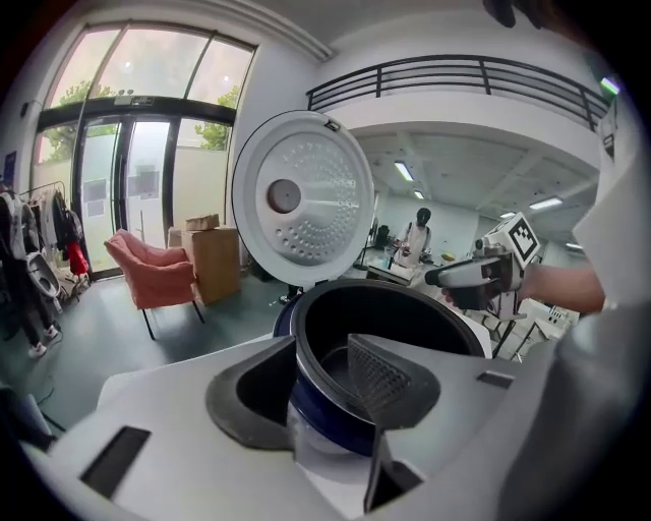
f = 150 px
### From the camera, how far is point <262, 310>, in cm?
154.4 cm, roughly.

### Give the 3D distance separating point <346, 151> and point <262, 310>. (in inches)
The distance is about 64.6 in.

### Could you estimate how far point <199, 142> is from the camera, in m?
Point <199, 142> sits about 1.678 m away.

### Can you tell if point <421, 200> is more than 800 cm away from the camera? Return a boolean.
False

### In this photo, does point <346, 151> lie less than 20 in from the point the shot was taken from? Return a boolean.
True

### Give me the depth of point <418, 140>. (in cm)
196.0 cm, roughly.

